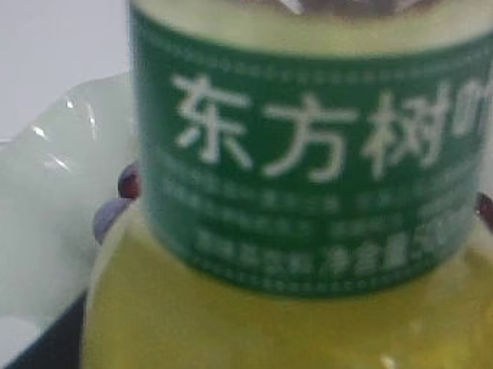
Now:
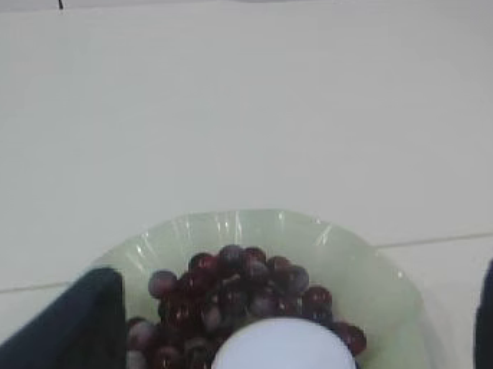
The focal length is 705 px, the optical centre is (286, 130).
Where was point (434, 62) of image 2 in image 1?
out of view
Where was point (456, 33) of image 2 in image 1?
out of view
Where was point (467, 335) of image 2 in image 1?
out of view
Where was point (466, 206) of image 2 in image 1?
out of view
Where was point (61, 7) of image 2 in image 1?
out of view
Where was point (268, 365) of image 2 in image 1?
out of view
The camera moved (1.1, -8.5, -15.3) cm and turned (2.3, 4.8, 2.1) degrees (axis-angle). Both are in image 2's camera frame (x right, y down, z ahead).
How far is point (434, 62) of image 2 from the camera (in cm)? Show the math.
Same point in image 1: out of view, so can't triangulate
Estimated depth ≈ 82.7 cm
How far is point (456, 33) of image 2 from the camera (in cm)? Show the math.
Same point in image 1: out of view, so can't triangulate
Estimated depth ≈ 90.0 cm
